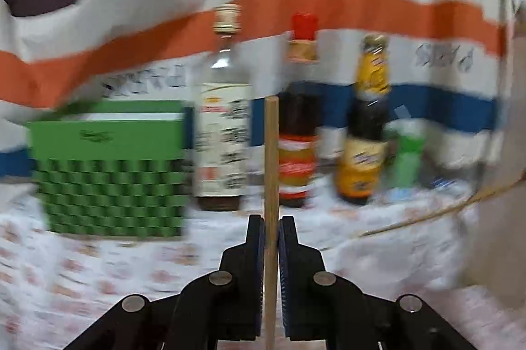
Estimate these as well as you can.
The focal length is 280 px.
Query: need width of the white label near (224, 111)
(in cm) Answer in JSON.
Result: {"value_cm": 6.4}
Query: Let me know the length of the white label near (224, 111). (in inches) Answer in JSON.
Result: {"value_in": 5.5}
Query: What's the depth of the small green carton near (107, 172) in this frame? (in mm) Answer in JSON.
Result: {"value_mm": 250}
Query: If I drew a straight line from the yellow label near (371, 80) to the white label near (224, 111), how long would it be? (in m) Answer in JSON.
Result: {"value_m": 0.200}
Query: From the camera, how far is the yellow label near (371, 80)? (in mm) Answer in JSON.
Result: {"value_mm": 353}
